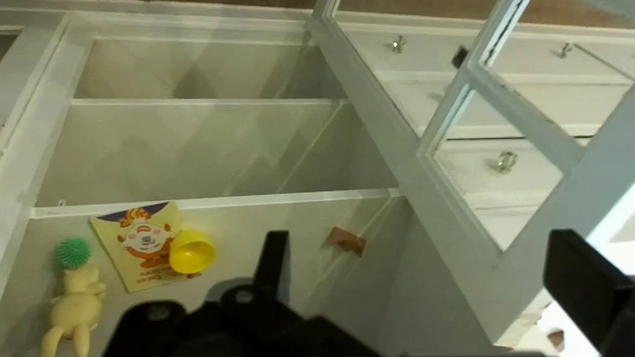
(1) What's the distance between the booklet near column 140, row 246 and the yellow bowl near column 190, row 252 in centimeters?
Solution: 7.0 cm
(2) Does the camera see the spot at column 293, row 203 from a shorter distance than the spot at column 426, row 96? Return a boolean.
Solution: true
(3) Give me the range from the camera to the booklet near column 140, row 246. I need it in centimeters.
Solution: 64.1 cm
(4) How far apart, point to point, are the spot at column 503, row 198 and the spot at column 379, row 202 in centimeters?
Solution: 17.1 cm
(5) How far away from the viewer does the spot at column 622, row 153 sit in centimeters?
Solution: 36.5 cm
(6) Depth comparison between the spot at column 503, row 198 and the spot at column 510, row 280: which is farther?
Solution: the spot at column 503, row 198
